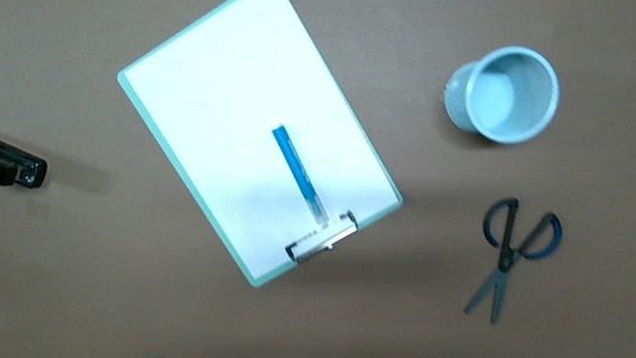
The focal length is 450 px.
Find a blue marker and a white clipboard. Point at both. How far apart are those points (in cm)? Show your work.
Blue marker: pixel (280, 136), depth ≈ 52.5 cm
White clipboard: pixel (245, 72), depth ≈ 52.6 cm
Difference across the image ≈ 8.7 cm
Depth difference = 52.6 - 52.5 = 0.1 cm
Straight-line distance = √(difference across the image² + depth difference²) = √(8.7² + 0.1²) = 8.7 cm
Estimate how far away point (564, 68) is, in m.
0.518
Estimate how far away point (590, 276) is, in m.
0.564
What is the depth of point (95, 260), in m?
0.576
